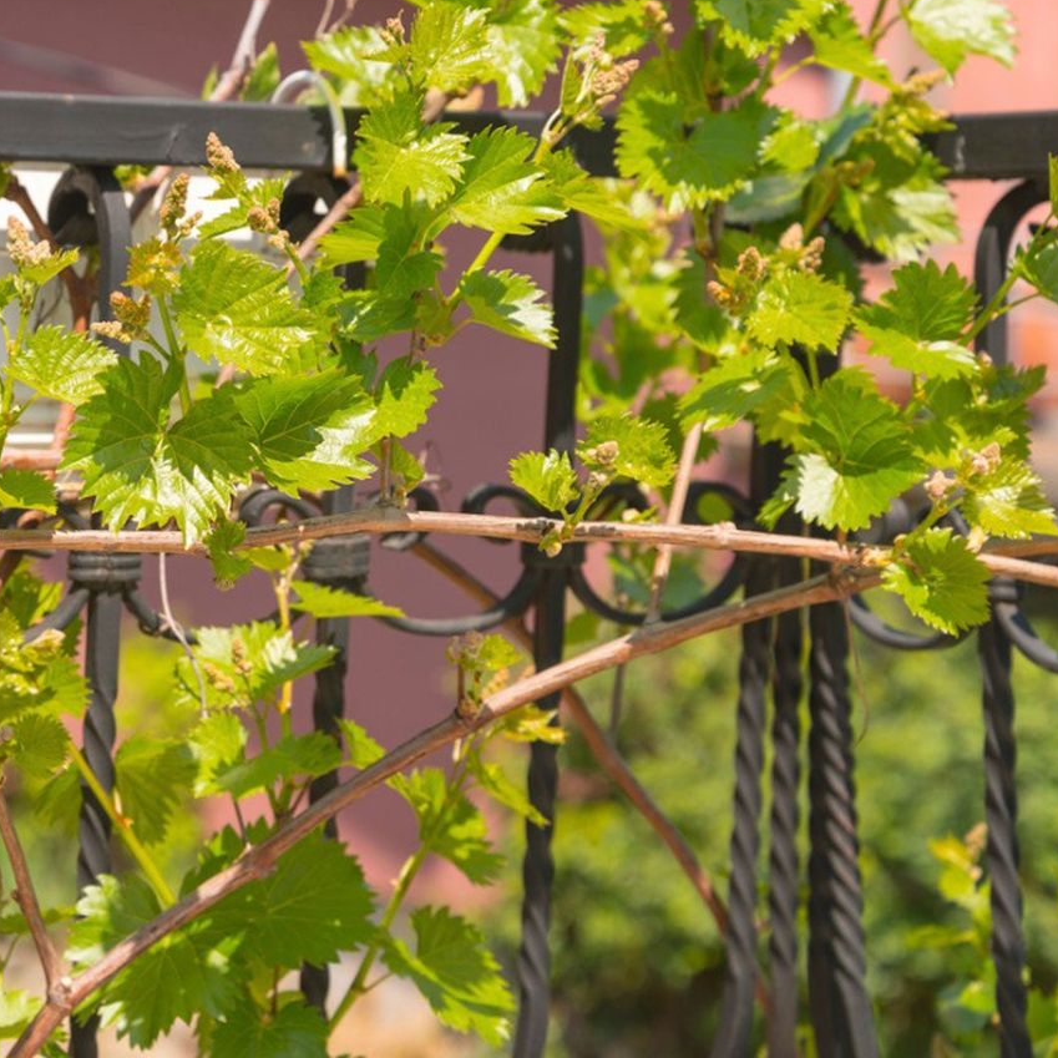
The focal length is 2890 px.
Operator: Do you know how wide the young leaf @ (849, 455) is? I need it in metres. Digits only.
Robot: 0.07
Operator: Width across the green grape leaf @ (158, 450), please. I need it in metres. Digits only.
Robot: 0.08
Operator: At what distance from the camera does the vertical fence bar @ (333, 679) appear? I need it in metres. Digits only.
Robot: 1.53
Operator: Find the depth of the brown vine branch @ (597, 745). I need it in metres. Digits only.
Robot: 1.68
